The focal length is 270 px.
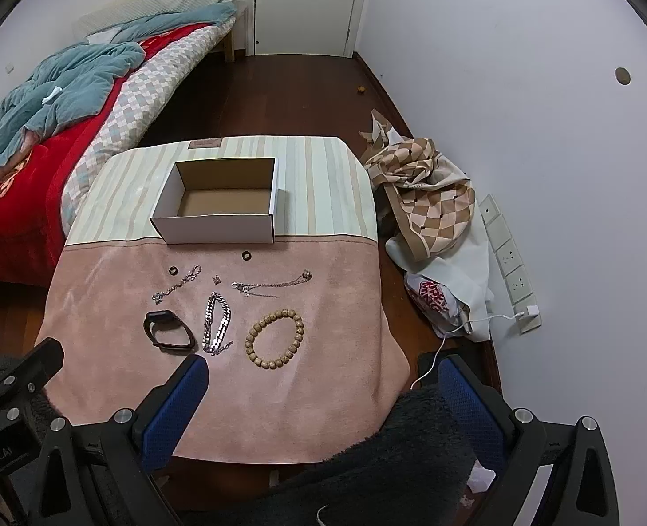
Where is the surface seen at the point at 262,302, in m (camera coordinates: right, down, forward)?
(-0.082, 0.053, 0.360)

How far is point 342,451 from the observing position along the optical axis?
270mm

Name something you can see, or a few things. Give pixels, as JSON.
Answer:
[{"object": "wooden bead bracelet", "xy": [274, 338]}]

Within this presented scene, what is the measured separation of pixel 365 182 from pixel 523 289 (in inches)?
21.41

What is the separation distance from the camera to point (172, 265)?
368mm

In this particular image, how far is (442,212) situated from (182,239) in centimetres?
71.8

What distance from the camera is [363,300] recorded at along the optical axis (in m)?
0.380

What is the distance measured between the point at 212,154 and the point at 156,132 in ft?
3.588

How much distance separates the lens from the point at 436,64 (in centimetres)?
87.9

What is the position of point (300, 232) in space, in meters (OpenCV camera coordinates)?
(-0.035, -0.047, 0.421)

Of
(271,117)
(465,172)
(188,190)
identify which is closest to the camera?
(188,190)

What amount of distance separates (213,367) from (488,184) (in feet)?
2.924

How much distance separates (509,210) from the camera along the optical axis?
2.171ft

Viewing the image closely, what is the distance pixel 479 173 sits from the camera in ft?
2.553

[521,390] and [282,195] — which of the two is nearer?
[282,195]

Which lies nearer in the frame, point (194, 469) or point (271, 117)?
point (194, 469)

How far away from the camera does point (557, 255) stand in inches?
19.49

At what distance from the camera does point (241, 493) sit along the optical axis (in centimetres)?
53.5
